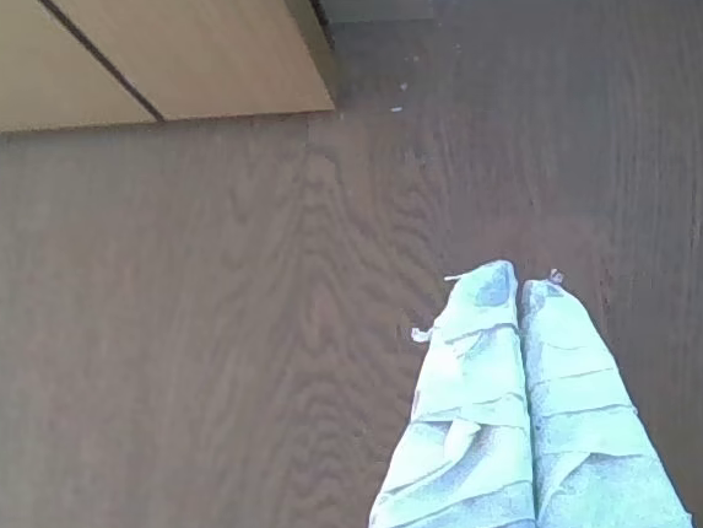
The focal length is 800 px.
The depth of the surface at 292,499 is 62.7 centimetres.
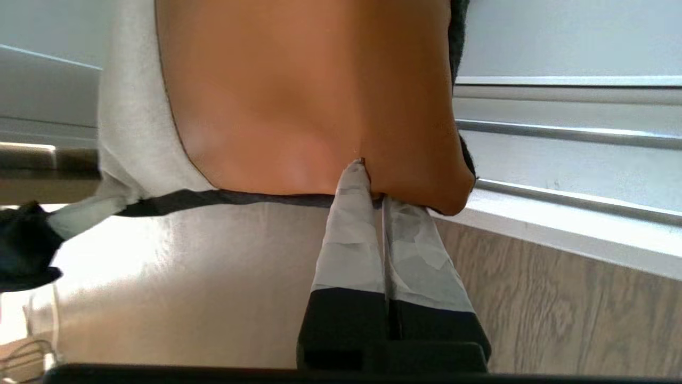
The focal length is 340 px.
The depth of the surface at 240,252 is 50.2 centimetres.
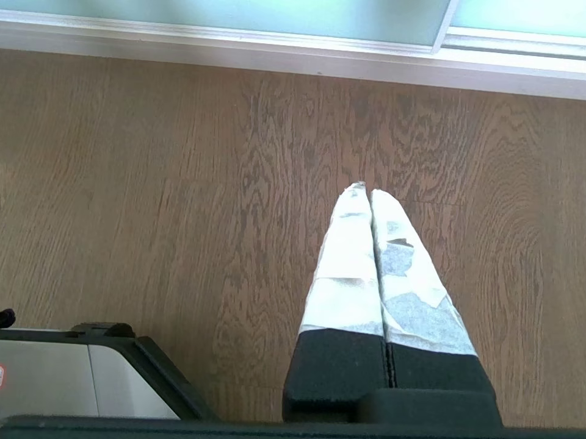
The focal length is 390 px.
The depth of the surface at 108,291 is 65.6 centimetres.
